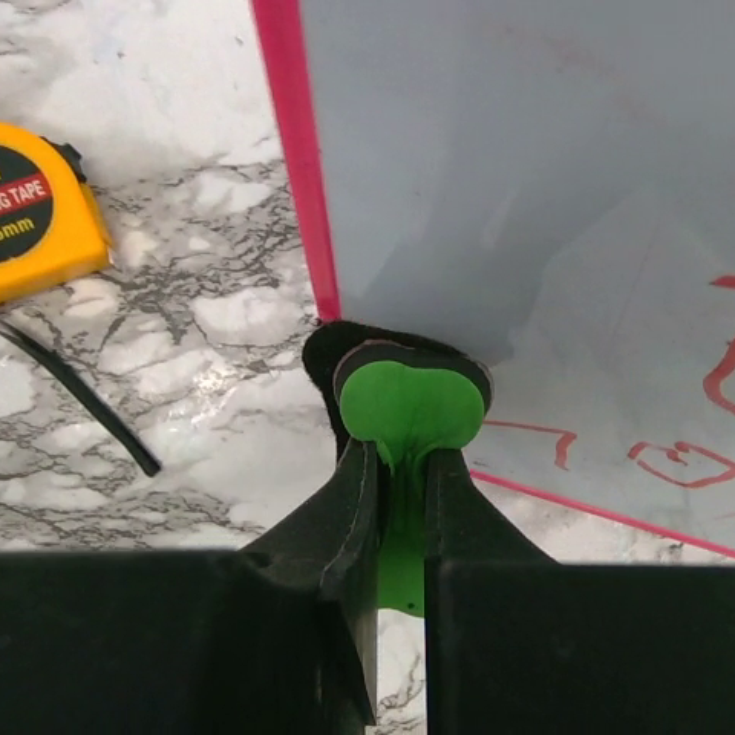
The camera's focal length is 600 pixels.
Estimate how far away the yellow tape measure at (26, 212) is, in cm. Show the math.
Real size ≈ 5.4 cm
Edge pixels: (26, 132), (26, 293)
Size in pixels = 293 − 132 = 161 px
Distance = focal length × real size / size in pixels = 600 × 5.4 / 161 = 20.1 cm
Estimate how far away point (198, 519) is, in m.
0.226
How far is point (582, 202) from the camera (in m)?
0.100
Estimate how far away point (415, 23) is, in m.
0.083
